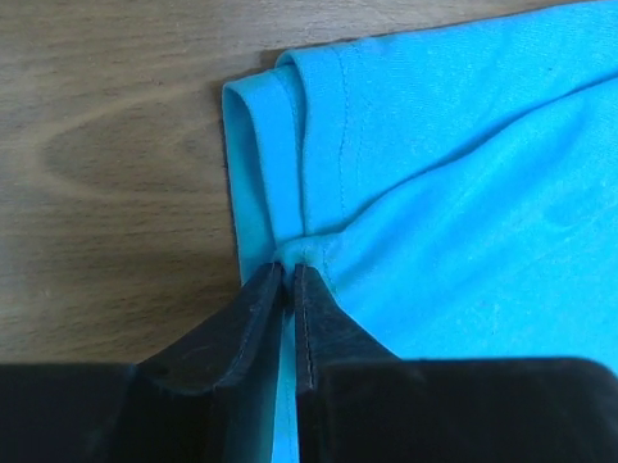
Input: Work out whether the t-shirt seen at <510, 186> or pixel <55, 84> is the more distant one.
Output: The t-shirt seen at <510, 186> is deeper.
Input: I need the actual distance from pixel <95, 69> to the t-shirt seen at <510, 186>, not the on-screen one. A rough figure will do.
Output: 5 inches or so.
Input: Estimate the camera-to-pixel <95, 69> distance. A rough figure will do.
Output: Somewhere near 5 inches.
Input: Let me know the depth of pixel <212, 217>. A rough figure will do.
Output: Approximately 6 inches.
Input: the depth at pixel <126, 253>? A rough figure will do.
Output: 5 inches from the camera.
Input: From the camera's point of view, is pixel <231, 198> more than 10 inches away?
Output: No
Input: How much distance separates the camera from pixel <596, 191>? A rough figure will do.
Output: Close to 7 inches.
